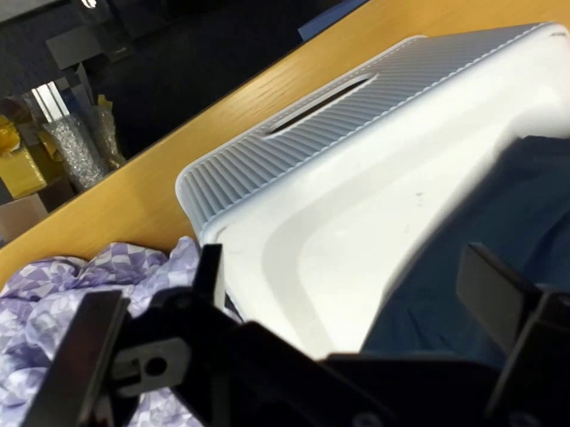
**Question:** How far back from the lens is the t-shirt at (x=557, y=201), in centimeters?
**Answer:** 31.3 cm.

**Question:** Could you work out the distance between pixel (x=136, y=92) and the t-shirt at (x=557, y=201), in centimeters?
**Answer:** 97.7 cm.

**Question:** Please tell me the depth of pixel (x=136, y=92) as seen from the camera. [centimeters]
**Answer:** 106.1 cm.

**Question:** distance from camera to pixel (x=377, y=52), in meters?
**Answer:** 0.431 m.

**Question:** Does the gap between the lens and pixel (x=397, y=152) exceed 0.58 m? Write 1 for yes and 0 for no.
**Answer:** 0

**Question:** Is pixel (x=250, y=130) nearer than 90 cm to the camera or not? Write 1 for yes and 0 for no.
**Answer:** 1

